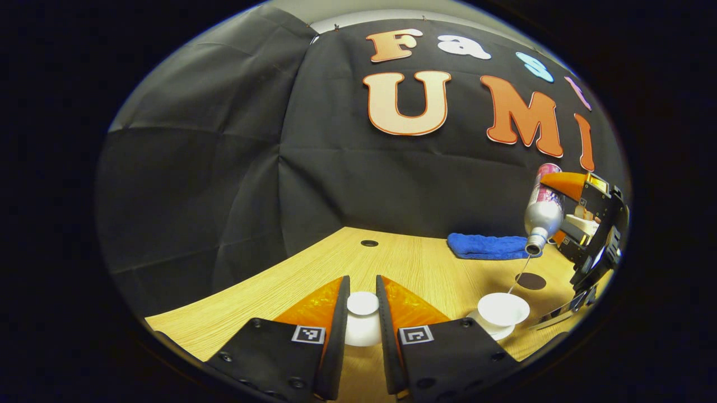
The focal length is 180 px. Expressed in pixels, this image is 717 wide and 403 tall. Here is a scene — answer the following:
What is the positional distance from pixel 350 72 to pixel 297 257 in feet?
2.62

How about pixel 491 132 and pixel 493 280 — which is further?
pixel 491 132

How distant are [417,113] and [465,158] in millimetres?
240

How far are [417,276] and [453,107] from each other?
23.69 inches

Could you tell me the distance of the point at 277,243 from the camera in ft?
2.16

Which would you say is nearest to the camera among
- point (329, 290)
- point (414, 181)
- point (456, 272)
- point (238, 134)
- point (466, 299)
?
point (329, 290)

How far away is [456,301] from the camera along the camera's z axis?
0.24 m

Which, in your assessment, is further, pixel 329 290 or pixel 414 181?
pixel 414 181

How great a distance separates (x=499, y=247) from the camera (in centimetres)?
42.1

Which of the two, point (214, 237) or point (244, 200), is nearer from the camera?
point (214, 237)

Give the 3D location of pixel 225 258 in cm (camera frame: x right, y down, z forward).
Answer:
(-40.6, 18.7, 41.0)

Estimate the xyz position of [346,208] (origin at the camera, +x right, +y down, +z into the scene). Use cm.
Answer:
(-5.0, 1.7, 70.3)

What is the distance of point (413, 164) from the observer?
57.8 cm

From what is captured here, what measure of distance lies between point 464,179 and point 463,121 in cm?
23.0

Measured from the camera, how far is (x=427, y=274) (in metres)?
0.36

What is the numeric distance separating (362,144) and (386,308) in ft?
2.02

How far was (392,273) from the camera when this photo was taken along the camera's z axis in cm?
36.4

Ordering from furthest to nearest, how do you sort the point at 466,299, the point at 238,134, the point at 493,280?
the point at 238,134, the point at 493,280, the point at 466,299

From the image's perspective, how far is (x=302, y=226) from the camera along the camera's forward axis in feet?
2.30

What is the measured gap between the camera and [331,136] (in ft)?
2.09

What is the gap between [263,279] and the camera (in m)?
0.26

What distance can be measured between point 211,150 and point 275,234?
1.422 ft

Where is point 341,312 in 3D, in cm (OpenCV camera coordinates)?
(-1.1, 7.3, 8.9)
